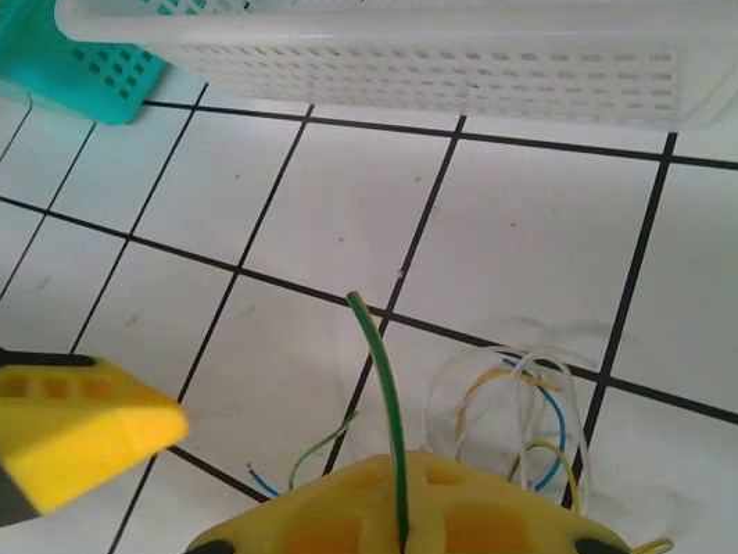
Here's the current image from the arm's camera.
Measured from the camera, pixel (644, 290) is 21.6cm away.
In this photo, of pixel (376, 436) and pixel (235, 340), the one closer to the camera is pixel (376, 436).
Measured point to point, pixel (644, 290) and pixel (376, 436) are 12.8cm apart.
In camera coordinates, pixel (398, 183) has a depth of 28.6cm.
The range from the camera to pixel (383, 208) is 28.4cm.
